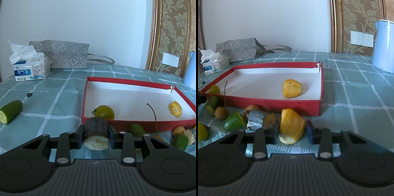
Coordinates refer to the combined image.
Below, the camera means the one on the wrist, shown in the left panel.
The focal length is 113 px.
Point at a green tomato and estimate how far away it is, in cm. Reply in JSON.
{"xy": [104, 112], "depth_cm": 19.3}
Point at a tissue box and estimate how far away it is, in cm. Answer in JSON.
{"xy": [31, 70], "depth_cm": 34.3}
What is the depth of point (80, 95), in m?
0.29
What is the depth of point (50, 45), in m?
0.43
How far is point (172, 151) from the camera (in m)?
0.06
